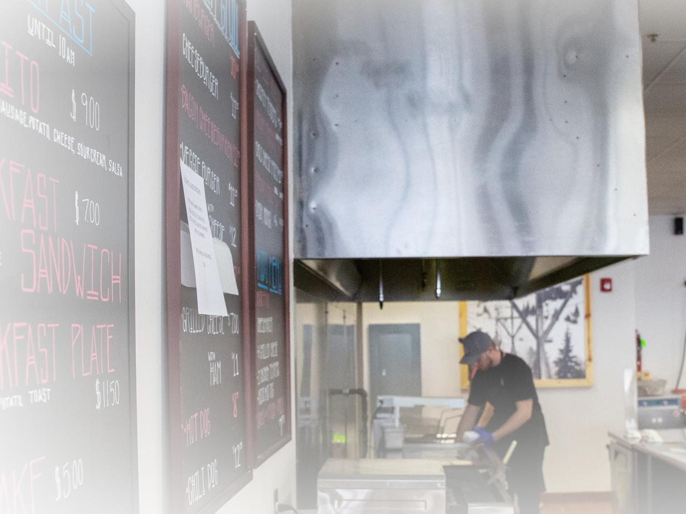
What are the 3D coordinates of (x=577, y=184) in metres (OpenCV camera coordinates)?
(0.76, -0.23, 2.42)

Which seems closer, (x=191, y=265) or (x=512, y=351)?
(x=191, y=265)

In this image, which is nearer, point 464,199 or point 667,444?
point 464,199

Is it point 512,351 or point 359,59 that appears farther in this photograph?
point 512,351

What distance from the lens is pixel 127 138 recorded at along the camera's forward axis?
0.99m

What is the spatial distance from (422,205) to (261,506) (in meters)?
1.07

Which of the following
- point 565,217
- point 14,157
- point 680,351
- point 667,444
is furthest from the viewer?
point 680,351

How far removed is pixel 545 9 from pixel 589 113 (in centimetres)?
39

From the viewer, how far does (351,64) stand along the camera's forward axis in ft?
8.30

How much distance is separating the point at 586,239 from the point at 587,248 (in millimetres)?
32

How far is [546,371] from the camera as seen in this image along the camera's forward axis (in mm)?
6592

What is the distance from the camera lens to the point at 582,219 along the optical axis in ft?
7.91

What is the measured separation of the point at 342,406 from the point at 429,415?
7.55 ft

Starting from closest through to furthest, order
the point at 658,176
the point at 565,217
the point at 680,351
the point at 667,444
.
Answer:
1. the point at 565,217
2. the point at 667,444
3. the point at 658,176
4. the point at 680,351

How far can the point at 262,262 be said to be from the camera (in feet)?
6.12

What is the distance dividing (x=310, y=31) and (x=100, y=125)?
5.85 feet

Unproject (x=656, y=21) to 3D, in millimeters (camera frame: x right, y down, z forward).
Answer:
(1288, -967, 3091)

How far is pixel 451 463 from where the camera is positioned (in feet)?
10.4

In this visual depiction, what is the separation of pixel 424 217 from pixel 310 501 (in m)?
1.04

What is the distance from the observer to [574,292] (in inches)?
260

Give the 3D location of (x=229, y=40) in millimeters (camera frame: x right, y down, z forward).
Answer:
(-221, -427, 1566)

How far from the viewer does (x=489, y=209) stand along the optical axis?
2.42m

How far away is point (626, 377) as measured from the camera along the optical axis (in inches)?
232
